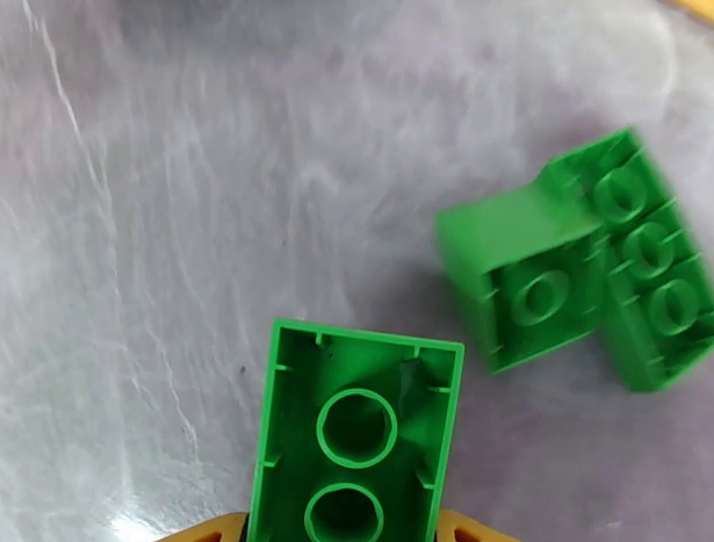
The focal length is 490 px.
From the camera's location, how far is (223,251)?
131 millimetres

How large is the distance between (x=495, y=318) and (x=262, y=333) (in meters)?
0.059

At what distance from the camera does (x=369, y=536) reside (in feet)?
0.233

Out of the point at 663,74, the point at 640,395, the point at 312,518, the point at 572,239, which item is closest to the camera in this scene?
the point at 312,518

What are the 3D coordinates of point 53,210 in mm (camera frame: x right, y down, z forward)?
(-98, -21, 136)

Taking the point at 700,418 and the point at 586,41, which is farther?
the point at 586,41

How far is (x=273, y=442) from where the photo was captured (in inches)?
3.03

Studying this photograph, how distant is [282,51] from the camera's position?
0.147 meters

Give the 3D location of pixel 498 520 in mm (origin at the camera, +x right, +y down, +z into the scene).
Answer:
(38, 65, 113)

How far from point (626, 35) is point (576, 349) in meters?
0.125

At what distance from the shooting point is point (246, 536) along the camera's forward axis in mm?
77

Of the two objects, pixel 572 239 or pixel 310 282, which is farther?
pixel 310 282

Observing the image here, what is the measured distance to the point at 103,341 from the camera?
12.5cm

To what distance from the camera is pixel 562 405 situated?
0.392 ft

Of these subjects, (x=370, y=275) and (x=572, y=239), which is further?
(x=370, y=275)

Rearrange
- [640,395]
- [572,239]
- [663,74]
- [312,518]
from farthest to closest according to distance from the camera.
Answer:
[663,74]
[640,395]
[572,239]
[312,518]

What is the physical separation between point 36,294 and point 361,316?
0.102 m

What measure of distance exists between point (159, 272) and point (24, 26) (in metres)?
0.151

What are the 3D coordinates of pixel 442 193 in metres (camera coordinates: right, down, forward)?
(0.024, -0.022, 0.134)

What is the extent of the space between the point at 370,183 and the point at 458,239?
0.036 meters

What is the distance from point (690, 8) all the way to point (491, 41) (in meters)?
0.111

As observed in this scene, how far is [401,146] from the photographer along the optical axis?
0.138m

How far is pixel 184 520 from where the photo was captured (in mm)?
113
